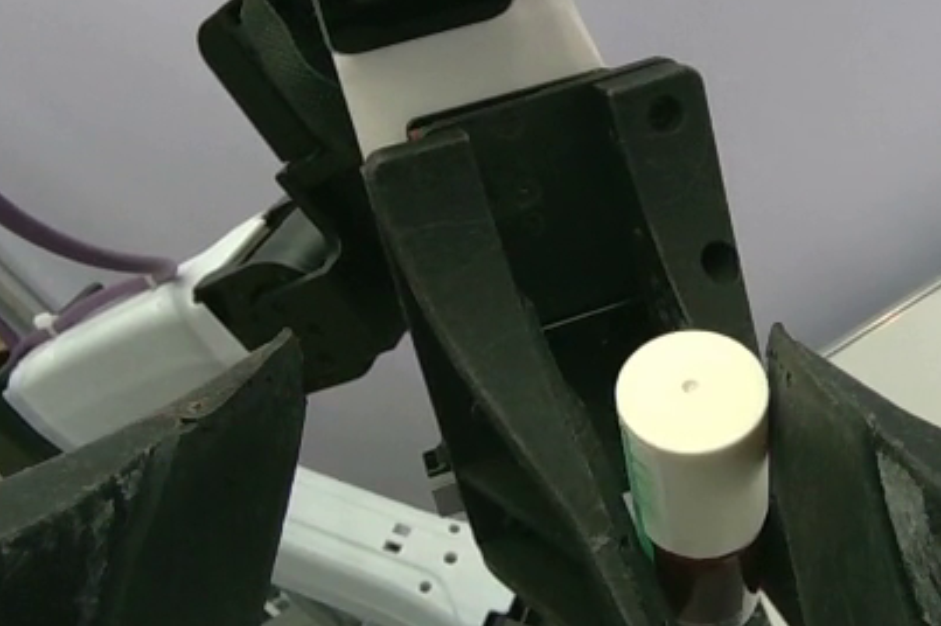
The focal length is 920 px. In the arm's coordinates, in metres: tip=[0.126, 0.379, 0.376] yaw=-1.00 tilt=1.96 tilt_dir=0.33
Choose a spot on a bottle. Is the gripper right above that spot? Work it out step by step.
Bottle: pixel (694, 388)
Spot straight below the gripper: (646, 518)
Gap right in the picture ≈ 0.022 m
Gap up in the picture ≈ -0.012 m (as if seen from straight overhead; perspective puts the point's pixel above the landing spot)
Picture right, in the arm's axes = (cos(yaw), sin(yaw)) = (cos(-1.00), sin(-1.00)) = (0.540, -0.841)
Picture up, in the arm's axes = (-sin(yaw), cos(yaw)) = (0.841, 0.540)
Move = gap right · picture right + gap up · picture up = 0.022 · (0.540, -0.841) + (-0.012) · (0.841, 0.540) = (0.002, -0.025) m
New position = tip + move = (0.126, 0.379) + (0.002, -0.025) = (0.128, 0.354) m
Length of the move = √(0.002² + (-0.025)²) = 0.025 m
Lined up (within 0.02 m)? 0.025 ≥ 0.02, so no
